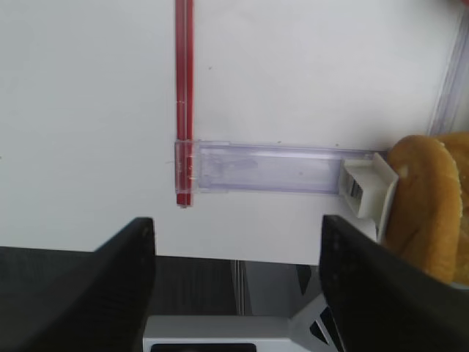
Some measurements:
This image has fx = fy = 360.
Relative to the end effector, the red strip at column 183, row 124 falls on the left.
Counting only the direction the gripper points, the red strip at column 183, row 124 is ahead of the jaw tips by 13.0 centimeters.
